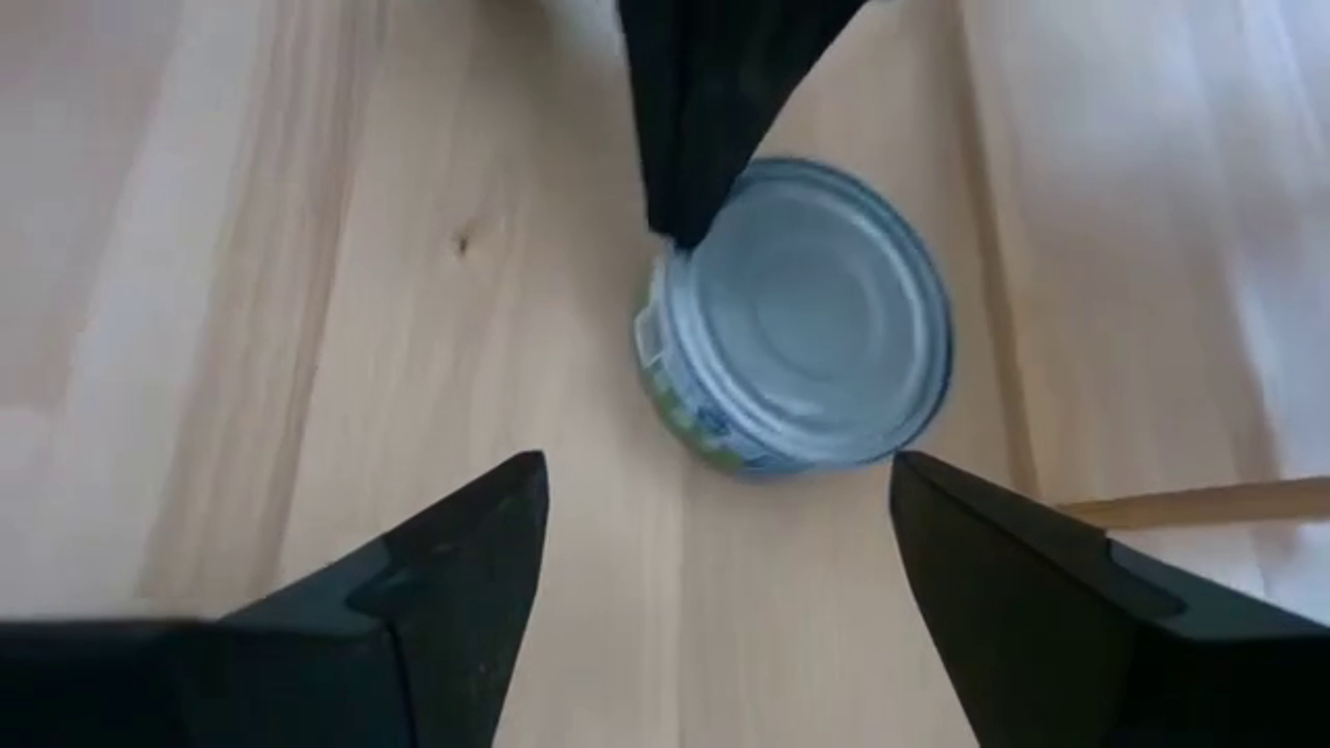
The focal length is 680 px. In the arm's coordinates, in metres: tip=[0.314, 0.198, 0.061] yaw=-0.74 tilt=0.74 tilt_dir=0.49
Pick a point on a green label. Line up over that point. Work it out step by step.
Green label: pixel (709, 426)
Where the gripper would land: (622, 534)
Error right in the image ≈ 0.016 m
Error up in the image ≈ 0.024 m
Image right, in the arm's axes = (cos(yaw), sin(yaw)) = (cos(-0.74), sin(-0.74)) = (0.738, -0.674)
Image up, in the arm's axes = (-sin(yaw), cos(yaw)) = (0.674, 0.738)
Move = error right * image right + error up * image up = 0.016 * (0.738, -0.674) + 0.024 * (0.674, 0.738) = (0.028, 0.007) m
New position = tip + move = (0.314, 0.198) + (0.028, 0.007) = (0.342, 0.205) m
Length of the move = sqrt(0.028^2 + 0.007^2) = 0.029 m
Already lined up (within 0.02 m)? 0.029 >= 0.02, so no
